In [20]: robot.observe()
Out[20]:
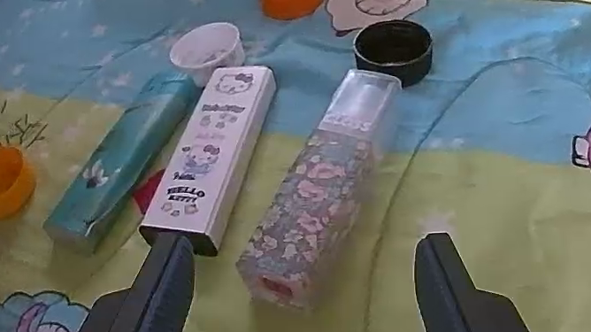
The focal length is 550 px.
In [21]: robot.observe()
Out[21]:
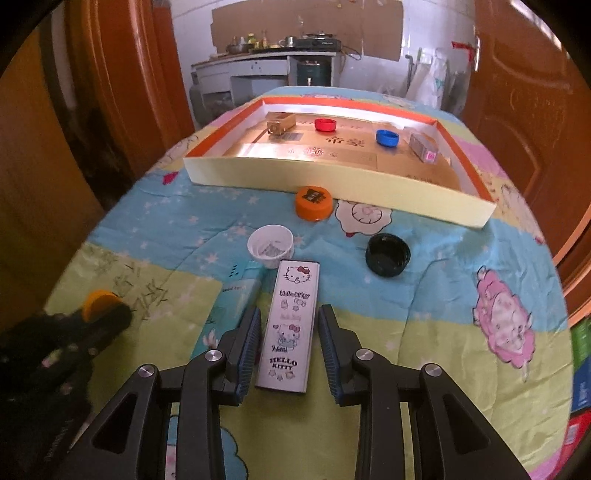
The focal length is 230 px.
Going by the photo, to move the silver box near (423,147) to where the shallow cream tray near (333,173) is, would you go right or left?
left
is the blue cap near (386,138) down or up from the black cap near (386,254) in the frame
up
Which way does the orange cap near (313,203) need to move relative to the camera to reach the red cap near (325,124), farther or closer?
farther
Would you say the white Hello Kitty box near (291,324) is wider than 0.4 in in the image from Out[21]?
yes
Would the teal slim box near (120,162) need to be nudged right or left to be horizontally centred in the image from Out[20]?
right
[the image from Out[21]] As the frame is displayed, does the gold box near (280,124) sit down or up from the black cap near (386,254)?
up
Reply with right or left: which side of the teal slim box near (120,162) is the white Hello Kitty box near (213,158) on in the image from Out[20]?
right
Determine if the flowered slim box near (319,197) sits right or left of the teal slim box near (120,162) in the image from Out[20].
right
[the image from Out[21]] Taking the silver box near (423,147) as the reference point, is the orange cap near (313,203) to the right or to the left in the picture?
left
